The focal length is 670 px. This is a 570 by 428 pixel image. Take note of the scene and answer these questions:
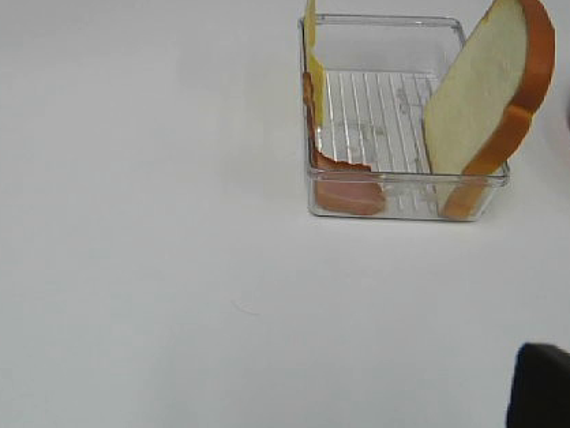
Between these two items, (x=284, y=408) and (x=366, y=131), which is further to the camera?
(x=366, y=131)

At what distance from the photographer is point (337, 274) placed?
0.446 meters

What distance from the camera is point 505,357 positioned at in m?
0.415

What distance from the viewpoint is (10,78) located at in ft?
1.811

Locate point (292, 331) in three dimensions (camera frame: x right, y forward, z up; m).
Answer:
(0.004, 0.413, -0.072)

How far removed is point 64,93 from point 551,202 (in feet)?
1.271

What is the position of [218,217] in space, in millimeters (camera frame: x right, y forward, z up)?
(-47, 470, -2)

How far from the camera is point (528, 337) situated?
1.400 ft

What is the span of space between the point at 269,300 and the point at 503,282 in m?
0.156

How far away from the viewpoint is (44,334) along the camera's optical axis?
15.55 inches

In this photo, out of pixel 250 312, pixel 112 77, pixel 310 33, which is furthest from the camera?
pixel 112 77

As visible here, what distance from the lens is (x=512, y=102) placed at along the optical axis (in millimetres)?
416

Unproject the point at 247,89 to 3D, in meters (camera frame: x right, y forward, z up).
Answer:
(-0.032, 0.569, 0.106)

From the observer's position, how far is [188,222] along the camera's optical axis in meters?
0.464

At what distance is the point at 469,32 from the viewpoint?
65.0 cm

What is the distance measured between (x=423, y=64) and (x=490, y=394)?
30.8cm

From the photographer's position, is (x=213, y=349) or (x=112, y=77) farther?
(x=112, y=77)

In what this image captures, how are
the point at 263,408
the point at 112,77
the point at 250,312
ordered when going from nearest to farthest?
the point at 263,408 < the point at 250,312 < the point at 112,77

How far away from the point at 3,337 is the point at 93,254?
78 millimetres

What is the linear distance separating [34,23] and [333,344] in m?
0.411

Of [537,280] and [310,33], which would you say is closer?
[537,280]

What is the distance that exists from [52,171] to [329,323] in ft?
0.760

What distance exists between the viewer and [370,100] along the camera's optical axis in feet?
1.880
